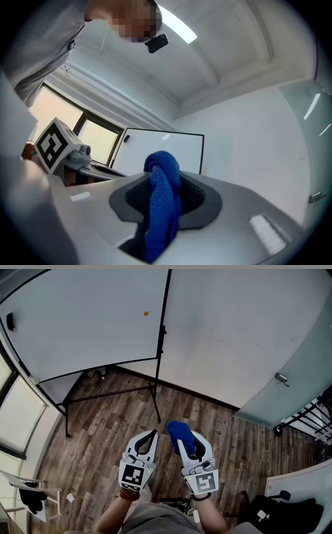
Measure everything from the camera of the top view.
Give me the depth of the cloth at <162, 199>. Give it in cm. Its depth is about 6.2 cm.
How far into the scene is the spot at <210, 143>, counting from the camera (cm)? About 113.9 cm.
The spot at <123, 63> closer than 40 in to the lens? No.
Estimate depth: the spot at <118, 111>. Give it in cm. Close to 145.6 cm.
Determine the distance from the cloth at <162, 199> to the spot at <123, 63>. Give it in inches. Looks like 103.0 in.
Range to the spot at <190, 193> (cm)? The spot at <190, 193> sits about 6.6 cm away.
